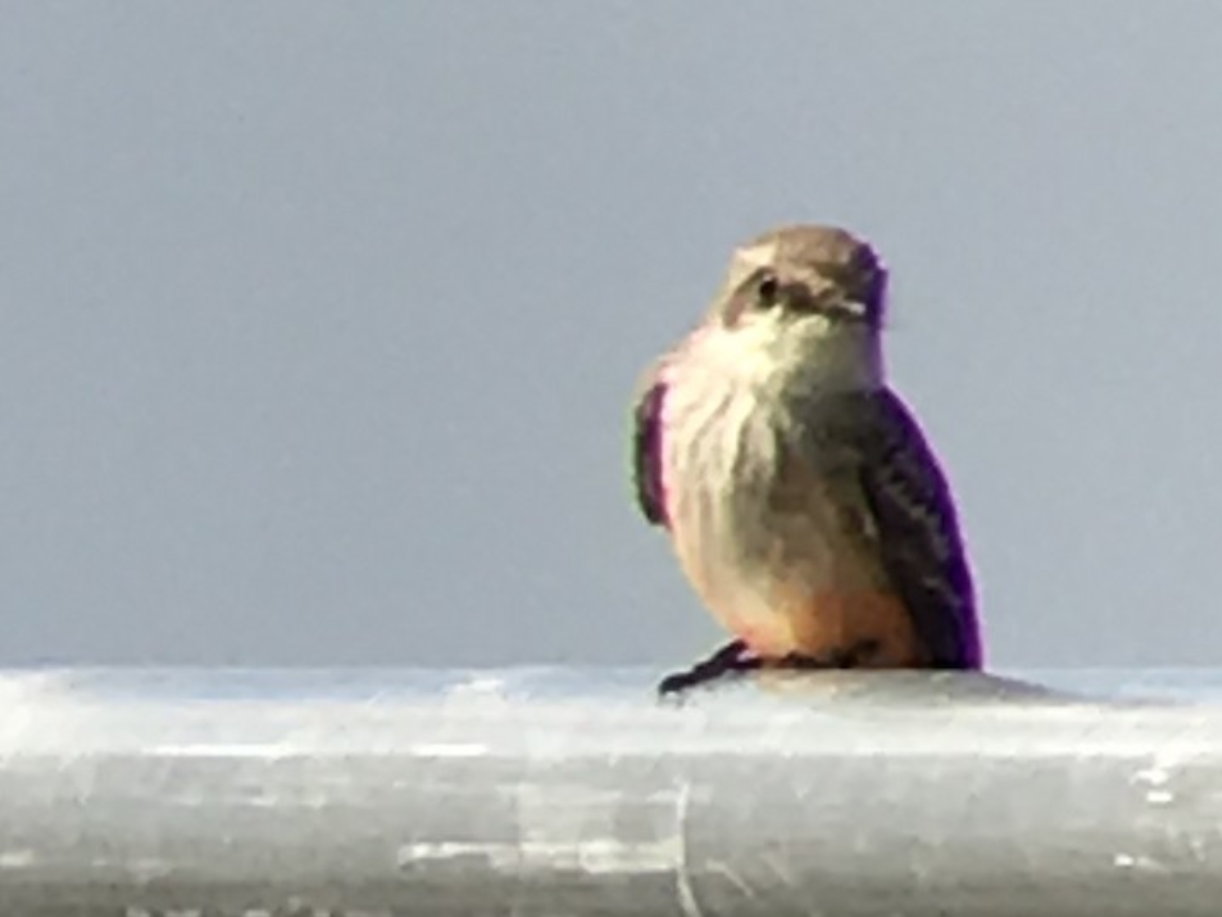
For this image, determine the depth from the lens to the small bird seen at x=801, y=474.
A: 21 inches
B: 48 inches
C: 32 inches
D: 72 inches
B

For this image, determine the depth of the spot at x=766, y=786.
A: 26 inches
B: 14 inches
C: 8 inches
A

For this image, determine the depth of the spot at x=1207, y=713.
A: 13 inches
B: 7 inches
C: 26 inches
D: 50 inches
C

